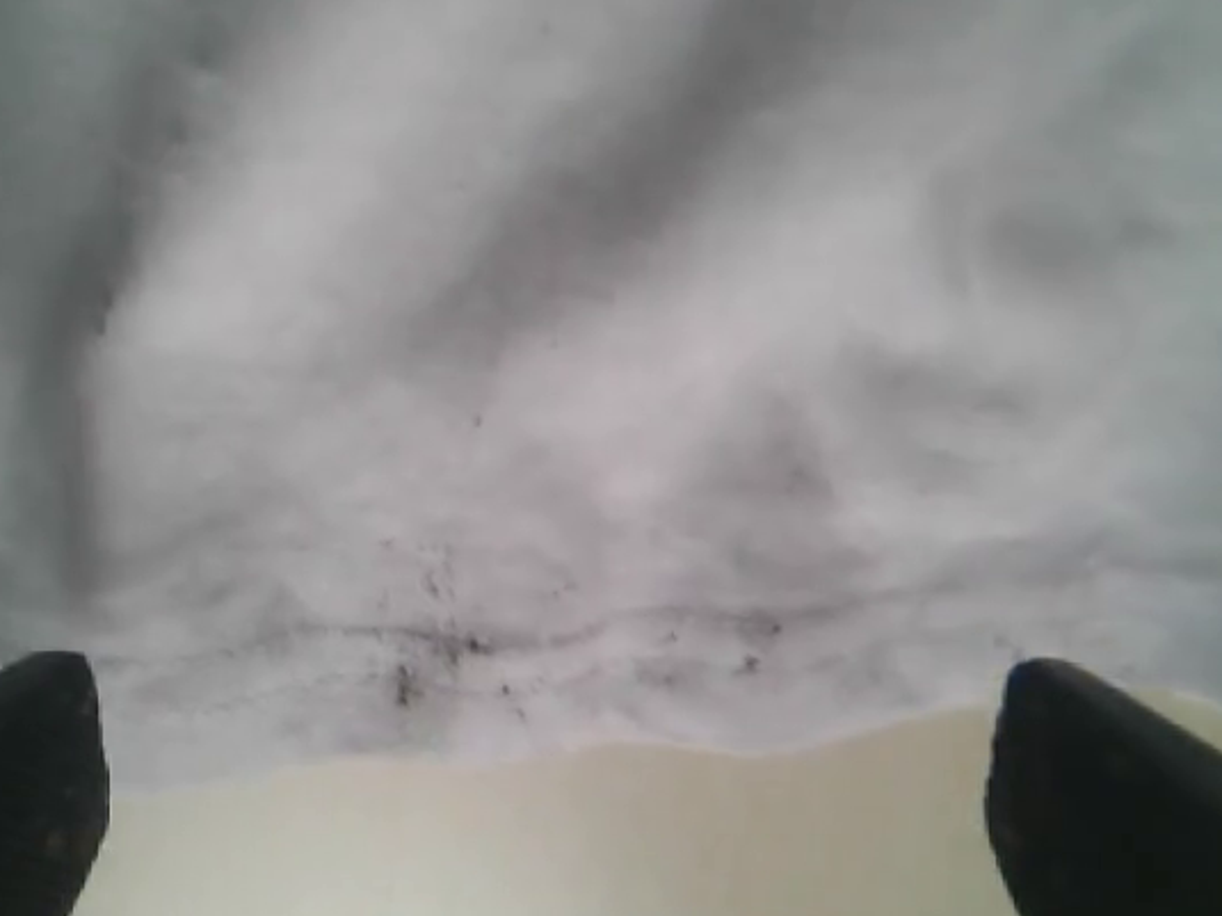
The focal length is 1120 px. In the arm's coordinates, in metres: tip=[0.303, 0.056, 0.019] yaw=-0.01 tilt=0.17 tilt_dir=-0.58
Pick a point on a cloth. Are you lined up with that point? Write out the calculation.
Cloth: pixel (690, 332)
Going straight down, the gripper lands at: (519, 578)
Error right in the picture ≈ 0.022 m
Error up in the picture ≈ 0.032 m
Picture right, in the arm's axes = (cos(yaw), sin(yaw)) = (cos(-0.01), sin(-0.01)) = (1.000, -0.010)
Picture up, in the arm's axes = (-sin(yaw), cos(yaw)) = (0.010, 1.000)
Move = error right · picture right + error up · picture up = 0.022 · (1.000, -0.010) + 0.032 · (0.010, 1.000) = (0.022, 0.032) m
Goal = tip + move = (0.303, 0.056) + (0.022, 0.032) = (0.325, 0.088) m
Distance to move = √(0.022² + 0.032²) = 0.039 m
Lined up (within 0.02 m)? 0.039 ≥ 0.02, so no
